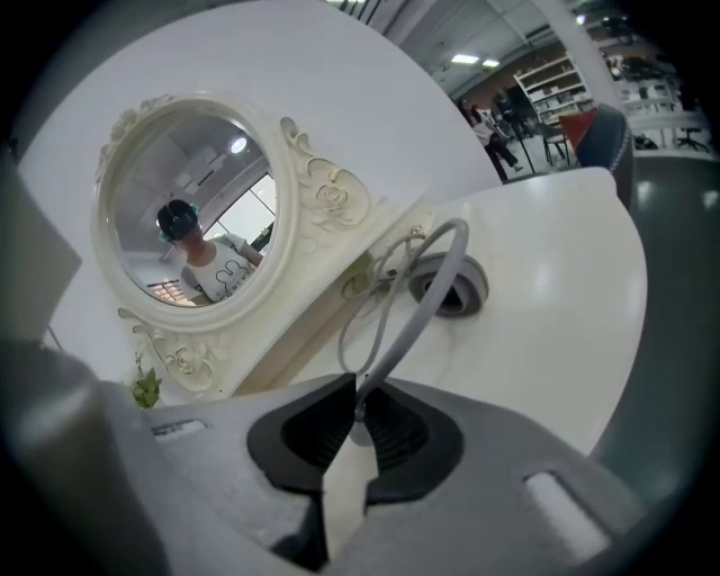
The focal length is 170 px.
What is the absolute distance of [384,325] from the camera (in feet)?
0.710

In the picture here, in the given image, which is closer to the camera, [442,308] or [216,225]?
[442,308]

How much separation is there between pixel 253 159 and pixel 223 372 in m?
5.798

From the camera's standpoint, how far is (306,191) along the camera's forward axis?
321 mm

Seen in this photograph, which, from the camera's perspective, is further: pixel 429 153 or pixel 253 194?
pixel 253 194

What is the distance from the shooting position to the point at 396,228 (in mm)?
271

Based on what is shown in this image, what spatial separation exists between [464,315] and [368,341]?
130mm

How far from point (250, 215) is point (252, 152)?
188.7 cm

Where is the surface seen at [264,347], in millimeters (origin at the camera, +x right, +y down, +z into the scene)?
(-154, 94, 239)

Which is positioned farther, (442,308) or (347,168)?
(347,168)

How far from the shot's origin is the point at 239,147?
11.032 ft

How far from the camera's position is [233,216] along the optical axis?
3959 millimetres

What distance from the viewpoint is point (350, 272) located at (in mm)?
319

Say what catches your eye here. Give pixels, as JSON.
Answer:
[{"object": "grey cord", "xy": [425, 314]}]

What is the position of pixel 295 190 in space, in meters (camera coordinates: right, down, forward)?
(-0.138, -0.201, 0.309)

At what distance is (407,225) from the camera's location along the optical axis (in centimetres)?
27.7

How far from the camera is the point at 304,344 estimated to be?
1.194 feet

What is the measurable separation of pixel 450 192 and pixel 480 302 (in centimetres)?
50.9
